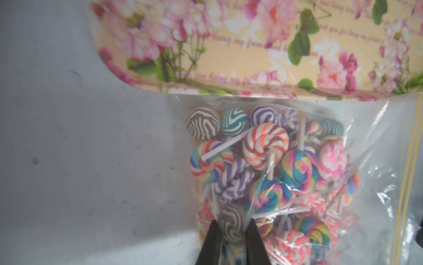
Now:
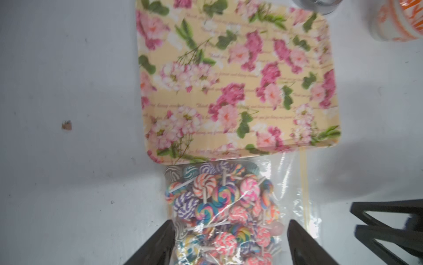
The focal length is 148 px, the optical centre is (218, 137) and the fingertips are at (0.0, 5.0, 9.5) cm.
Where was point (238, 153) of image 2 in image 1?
[289, 91]
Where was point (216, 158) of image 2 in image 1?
[250, 92]
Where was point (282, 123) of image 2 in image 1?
[363, 49]
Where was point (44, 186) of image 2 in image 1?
out of view
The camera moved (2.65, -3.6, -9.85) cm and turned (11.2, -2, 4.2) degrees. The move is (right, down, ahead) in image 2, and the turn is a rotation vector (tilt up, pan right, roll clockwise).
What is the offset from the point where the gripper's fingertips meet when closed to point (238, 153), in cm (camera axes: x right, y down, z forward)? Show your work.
Same point in image 1: (289, 91)
Lens distortion: small
Without the rotation = (289, 91) rotated by (-11.2, 2, -4.2) degrees = (290, 116)
Shift in x = 290 − 238 = 52 px
Pixels from centre = 290 − 218 = 72 px
Depth = (focal length × move right − pixels from centre × move ahead) / shift = (148 × 2.65 − 72 × (-9.85)) / 52 = (392.2 − (-709.2)) / 52 = 1101.4 / 52 = 21.2 cm
Right of the camera = (x − centre x) × depth / focal length = (238 − 218) × 21.2 / 148 = 2.9 cm
Down from the camera = (y − centre y) × depth / focal length = (153 − 137) × 21.2 / 148 = 2.3 cm
Offset = (right, down, depth) − fingertips = (2.9, 2.3, 21.2) − (0.0, 5.0, 9.5) = (2.9, -2.7, 11.7) cm
Between the fingers? no
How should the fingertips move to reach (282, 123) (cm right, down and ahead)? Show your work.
Same point in image 1: (363, 49)
Lens distortion: small
Without the rotation = (363, 49) rotated by (-11.2, 2, -4.2) degrees = (353, 73)
Shift in x = 353 − 282 = 71 px
Pixels from centre = 353 − 218 = 135 px
Depth = (focal length × move right − pixels from centre × move ahead) / shift = (148 × 2.65 − 135 × (-9.85)) / 71 = (392.2 − (-1329.75)) / 71 = 1721.95 / 71 = 24.3 cm
Right of the camera ≈ 10.5 cm
Down from the camera ≈ -2.1 cm
Offset = (right, down, depth) − fingertips = (10.5, -2.1, 24.3) − (0.0, 5.0, 9.5) = (10.5, -7.1, 14.8) cm
Between the fingers? no
